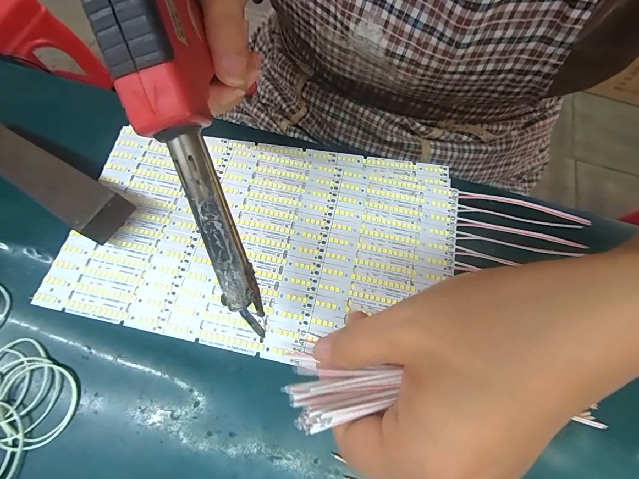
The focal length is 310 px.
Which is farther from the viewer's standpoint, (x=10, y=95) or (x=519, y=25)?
(x=10, y=95)

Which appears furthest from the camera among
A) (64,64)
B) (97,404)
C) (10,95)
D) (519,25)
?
(64,64)

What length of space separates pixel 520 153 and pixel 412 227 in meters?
0.21

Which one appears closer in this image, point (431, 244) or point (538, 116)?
point (431, 244)

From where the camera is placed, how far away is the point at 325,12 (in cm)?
21.0

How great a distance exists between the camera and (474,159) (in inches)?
12.30

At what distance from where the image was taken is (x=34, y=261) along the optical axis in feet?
0.76

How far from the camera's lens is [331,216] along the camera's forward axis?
0.22 m

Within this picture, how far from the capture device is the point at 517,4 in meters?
0.16

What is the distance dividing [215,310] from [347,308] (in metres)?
0.08

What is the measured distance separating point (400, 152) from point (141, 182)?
0.23m

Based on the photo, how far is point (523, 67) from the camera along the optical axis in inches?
7.75

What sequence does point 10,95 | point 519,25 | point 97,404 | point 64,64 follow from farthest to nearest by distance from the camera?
1. point 64,64
2. point 10,95
3. point 97,404
4. point 519,25

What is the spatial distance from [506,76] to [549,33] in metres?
0.03

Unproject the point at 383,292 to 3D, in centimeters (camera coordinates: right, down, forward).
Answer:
(4.1, 3.4, 19.9)

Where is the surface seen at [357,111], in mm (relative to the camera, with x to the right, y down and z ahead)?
(36, -123, 296)

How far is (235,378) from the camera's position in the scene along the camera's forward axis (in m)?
0.21

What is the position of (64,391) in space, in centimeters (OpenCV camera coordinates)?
(-16.7, 10.0, 20.2)

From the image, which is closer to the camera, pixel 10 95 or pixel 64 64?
pixel 10 95

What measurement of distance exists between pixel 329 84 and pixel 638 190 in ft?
4.47

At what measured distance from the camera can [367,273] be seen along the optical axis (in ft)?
0.67

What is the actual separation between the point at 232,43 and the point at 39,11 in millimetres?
1000

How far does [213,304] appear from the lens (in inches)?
7.63
